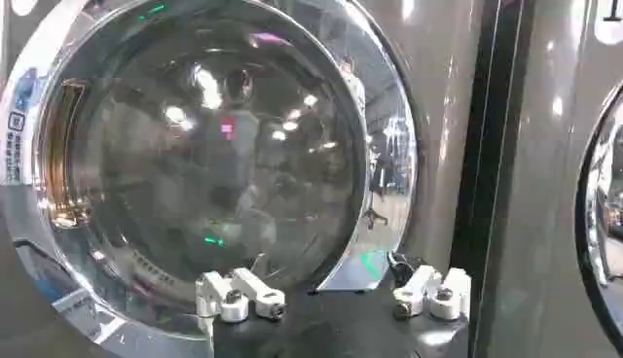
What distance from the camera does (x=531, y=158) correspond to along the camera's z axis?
46.5cm
